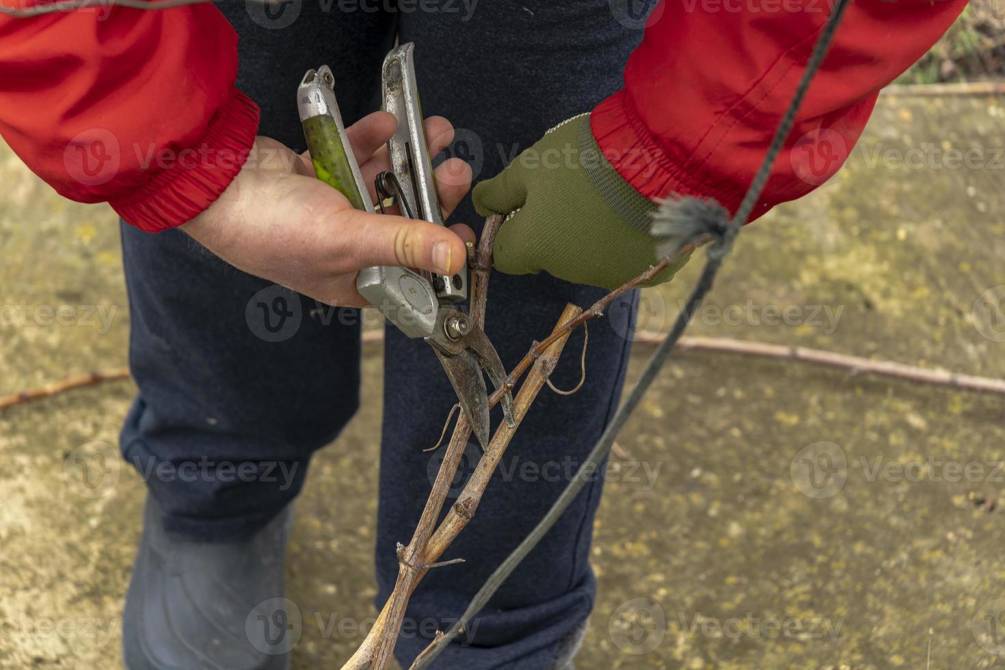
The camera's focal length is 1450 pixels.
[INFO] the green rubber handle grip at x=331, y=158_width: 2.1 centimetres
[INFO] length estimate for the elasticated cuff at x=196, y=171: 8.3 centimetres
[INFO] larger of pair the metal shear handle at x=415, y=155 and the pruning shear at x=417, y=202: the pruning shear
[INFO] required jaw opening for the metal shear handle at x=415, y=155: 2.0 centimetres
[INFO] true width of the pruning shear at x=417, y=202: 5.4 centimetres
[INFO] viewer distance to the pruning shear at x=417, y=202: 79.8 centimetres
